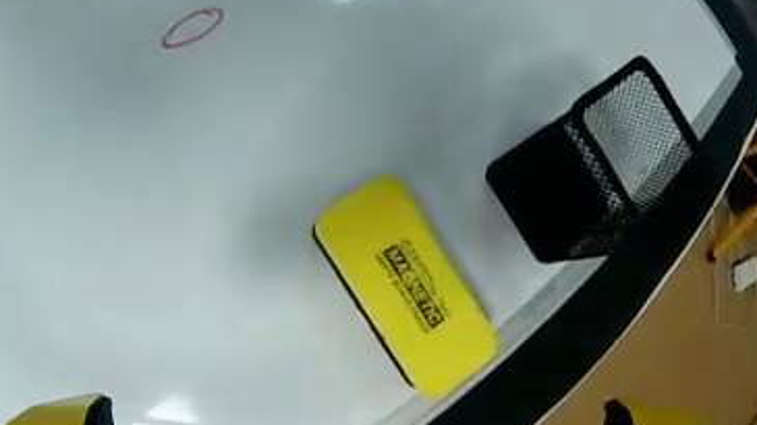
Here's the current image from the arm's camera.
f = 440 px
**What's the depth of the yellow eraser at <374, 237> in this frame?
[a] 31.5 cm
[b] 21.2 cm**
b

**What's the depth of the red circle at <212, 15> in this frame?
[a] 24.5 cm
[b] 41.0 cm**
a

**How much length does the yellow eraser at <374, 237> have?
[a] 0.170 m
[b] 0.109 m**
b

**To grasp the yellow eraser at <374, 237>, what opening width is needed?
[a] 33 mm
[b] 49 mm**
b

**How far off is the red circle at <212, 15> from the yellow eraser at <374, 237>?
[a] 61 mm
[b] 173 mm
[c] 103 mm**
b

